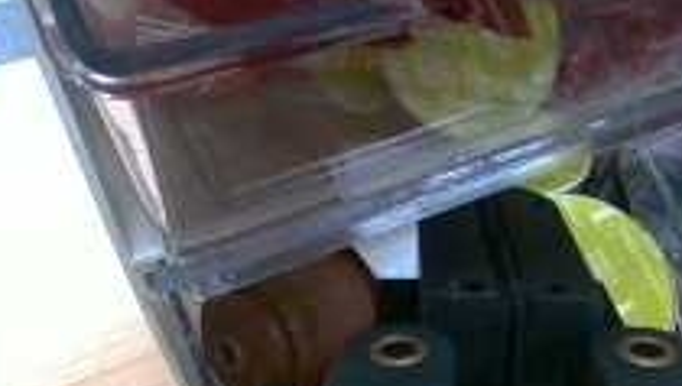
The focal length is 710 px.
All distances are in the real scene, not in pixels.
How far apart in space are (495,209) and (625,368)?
57 mm

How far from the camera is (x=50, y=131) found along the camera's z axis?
0.355 metres

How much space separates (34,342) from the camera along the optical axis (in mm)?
277

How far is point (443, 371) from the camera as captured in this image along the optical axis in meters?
0.072

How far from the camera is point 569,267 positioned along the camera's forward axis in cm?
9.0

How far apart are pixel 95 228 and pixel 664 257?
23.3cm

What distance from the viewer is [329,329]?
0.179m

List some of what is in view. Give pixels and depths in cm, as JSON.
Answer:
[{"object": "yellow-green capsule", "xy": [618, 261], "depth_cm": 17.6}, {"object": "brown capsule", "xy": [284, 329], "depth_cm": 17.7}]

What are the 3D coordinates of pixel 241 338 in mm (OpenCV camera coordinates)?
(-24, 36, 175)

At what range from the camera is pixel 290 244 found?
0.354 feet

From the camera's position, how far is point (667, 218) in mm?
184

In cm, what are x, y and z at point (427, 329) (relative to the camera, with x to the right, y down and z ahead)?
(1.0, 1.6, 8.0)

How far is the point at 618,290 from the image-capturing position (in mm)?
172
